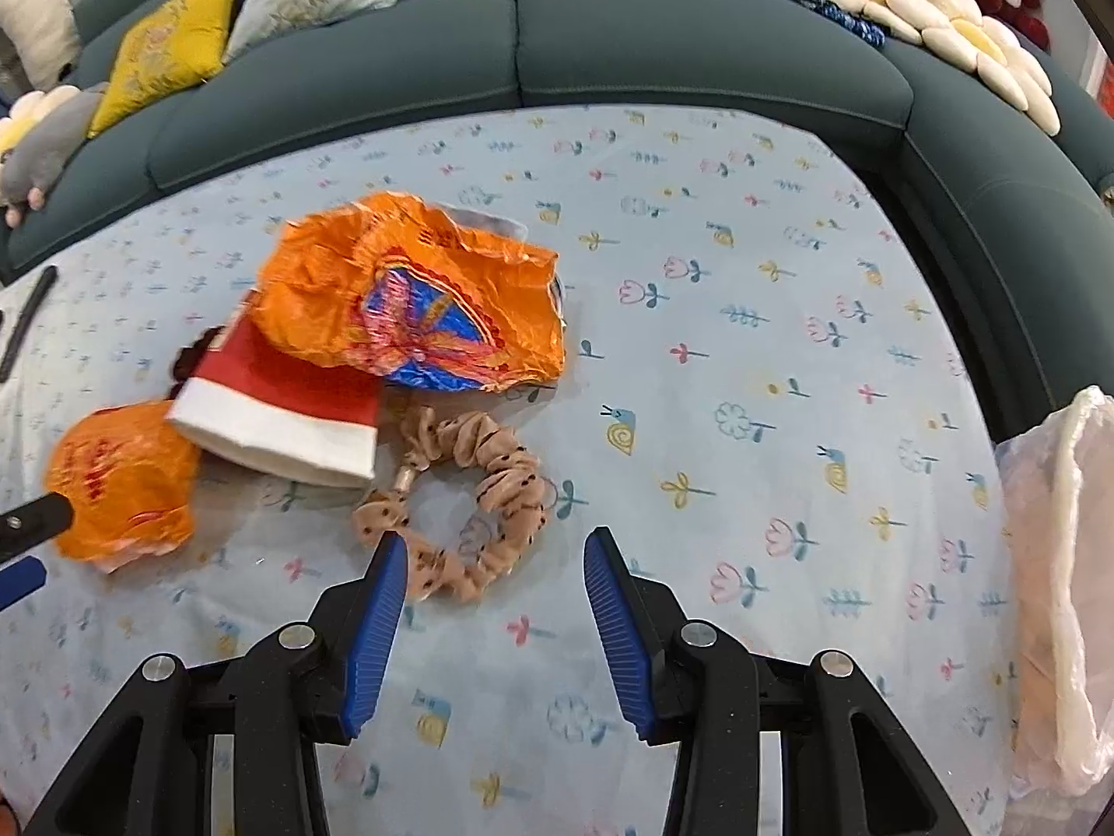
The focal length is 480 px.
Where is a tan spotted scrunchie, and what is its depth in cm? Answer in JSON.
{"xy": [472, 437], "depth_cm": 18.6}
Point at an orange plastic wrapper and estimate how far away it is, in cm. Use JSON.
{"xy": [376, 286], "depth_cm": 17.4}
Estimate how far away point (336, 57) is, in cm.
59.3
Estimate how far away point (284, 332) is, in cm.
16.5
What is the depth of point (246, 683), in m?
0.063
